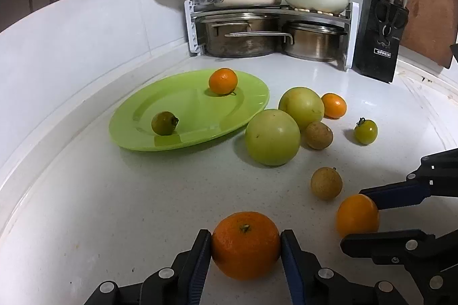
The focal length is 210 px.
To focus on the big orange at <245, 248> instead of the green tomato at <366, 130>, should a photographer set the lens nearer or farther? Nearer
If the big orange at <245, 248> stays put and the green tomato at <366, 130> is nudged sideways toward it, is the green tomato at <366, 130> nudged right or left? Left
In a swap of the green tomato at <366, 130> and the big orange at <245, 248>, is the green tomato at <366, 130>'s trip across the image toward the right or left? Left
With equal real widths, which would appear narrower in the image: the green tomato at <366, 130> or the big orange at <245, 248>? The green tomato
